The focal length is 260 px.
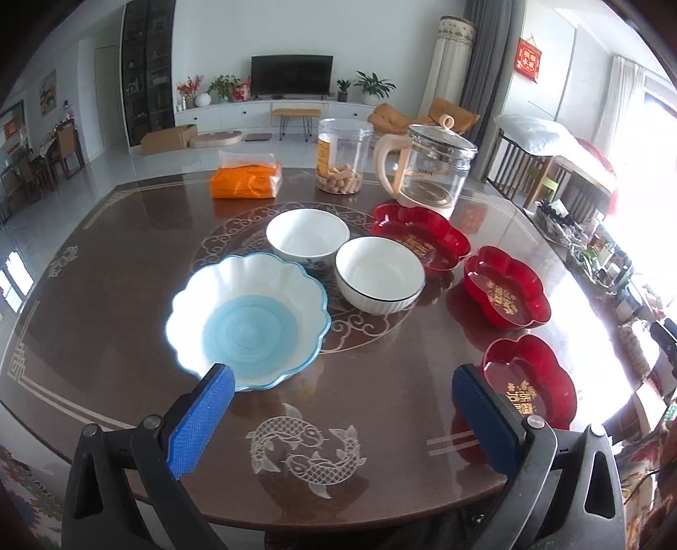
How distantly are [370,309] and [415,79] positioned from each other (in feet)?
10.033

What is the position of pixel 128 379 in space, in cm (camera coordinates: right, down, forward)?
(-26.1, 10.8, 22.5)

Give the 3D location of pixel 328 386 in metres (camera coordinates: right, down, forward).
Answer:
(-0.014, 0.103, 0.267)

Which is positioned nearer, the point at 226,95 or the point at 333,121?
the point at 333,121

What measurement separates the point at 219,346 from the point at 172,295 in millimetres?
128

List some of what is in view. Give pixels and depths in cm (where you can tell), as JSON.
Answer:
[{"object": "scalloped blue bowl", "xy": [248, 319], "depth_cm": 29.9}, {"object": "glossy table", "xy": [126, 253], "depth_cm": 35.8}, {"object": "glass kettle", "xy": [431, 169]}]

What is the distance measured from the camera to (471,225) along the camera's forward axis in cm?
54.2

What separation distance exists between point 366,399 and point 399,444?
0.200ft

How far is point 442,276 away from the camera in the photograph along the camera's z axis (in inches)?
16.04

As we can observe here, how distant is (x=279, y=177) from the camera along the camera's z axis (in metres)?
0.507

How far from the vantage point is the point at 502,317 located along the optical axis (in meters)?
0.311

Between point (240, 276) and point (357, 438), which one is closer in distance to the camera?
point (357, 438)

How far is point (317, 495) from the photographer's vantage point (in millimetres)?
188

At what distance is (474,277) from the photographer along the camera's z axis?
0.404 metres

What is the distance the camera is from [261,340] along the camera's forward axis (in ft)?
0.929

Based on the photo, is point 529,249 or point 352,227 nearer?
point 352,227

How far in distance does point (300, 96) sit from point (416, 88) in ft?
4.200

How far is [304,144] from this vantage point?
2.223 meters
